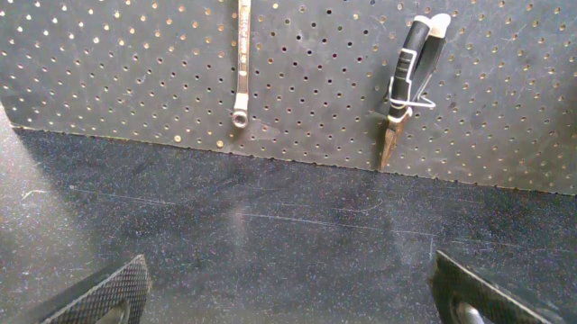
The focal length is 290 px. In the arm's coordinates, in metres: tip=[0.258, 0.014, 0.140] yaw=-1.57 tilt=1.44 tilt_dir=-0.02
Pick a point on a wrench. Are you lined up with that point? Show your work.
Wrench: pixel (242, 62)
Where the gripper would land if it went straight down: below the picture
Error right in the picture ≈ -0.055 m
Error up in the picture ≈ 0.237 m
Picture right, in the arm's axes = (cos(yaw), sin(yaw)) = (cos(-1.57), sin(-1.57)) = (0.001, -1.000)
Picture up, in the arm's axes = (-sin(yaw), cos(yaw)) = (1.000, 0.001)
Move = error right × picture right + error up × picture up = -0.055 × (0.001, -1.000) + 0.237 × (1.000, 0.001) = (0.237, 0.055) m
New position = tip + move = (0.258, 0.014) + (0.237, 0.055) = (0.495, 0.069) m
Length of the move = √(0.237² + 0.055²) = 0.243 m
Lined up (within 0.02 m)? 0.243 ≥ 0.02, so no
